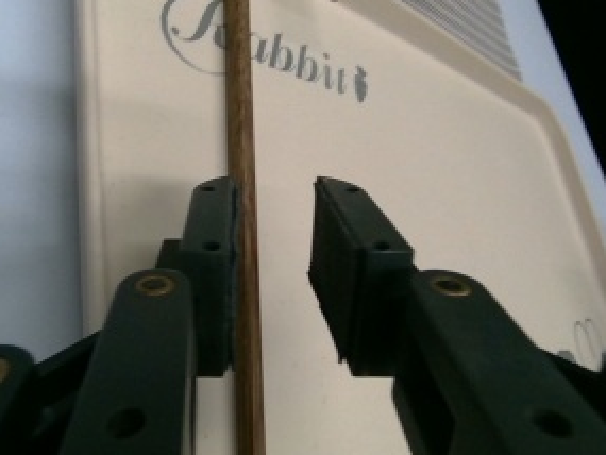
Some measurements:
<question>Distance of the chopstick at (x=241, y=98) from the lens in cm? Roughly is fine. Leave out the unit.</question>
<answer>14</answer>
<question>Camera distance of point (x=543, y=186) in cm? Roughly is fine. Leave out the unit.</question>
<answer>35</answer>
<question>What's the spatial distance between point (x=434, y=277) and the chopstick at (x=241, y=98) in cm? Roughly is fine. Leave out the unit.</question>
<answer>8</answer>
<question>nearer the camera? point (x=66, y=351) or point (x=505, y=128)</question>
<answer>point (x=66, y=351)</answer>
<question>am i right that point (x=35, y=20) is further from camera than point (x=522, y=96)
Yes or no?</question>
<answer>No.</answer>
<question>Estimate the distance from the camera to point (x=339, y=166). Report lengths in cm. Roughly is fine. Leave out the unit.</question>
<answer>17</answer>
<question>Give me the direct distance from point (x=35, y=20) to point (x=543, y=186). Report lengths in cm. Roughly is fine. Leave out the unit.</question>
<answer>34</answer>
<question>how far away is point (x=339, y=166) from point (x=522, y=96)
Report lengths in cm. Roughly is fine. Leave out the unit.</question>
<answer>23</answer>
